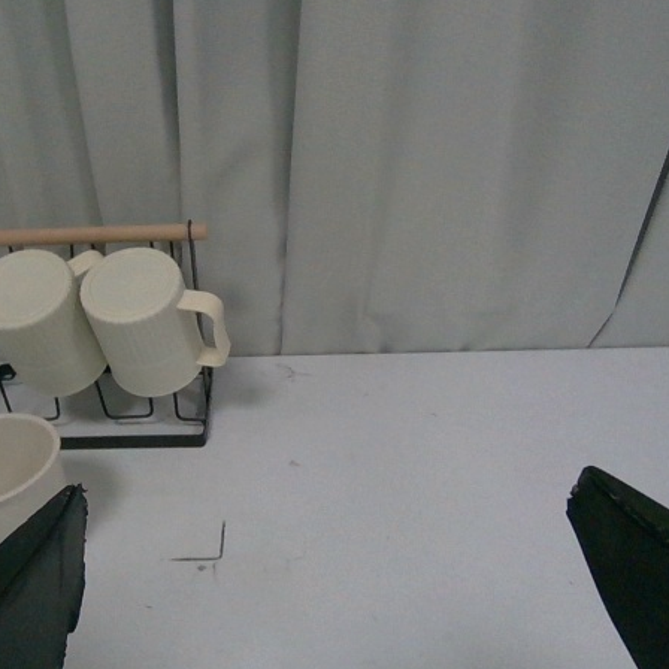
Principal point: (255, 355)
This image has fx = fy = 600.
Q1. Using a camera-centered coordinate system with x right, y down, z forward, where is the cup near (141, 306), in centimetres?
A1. [-8.0, -3.4, 41.5]

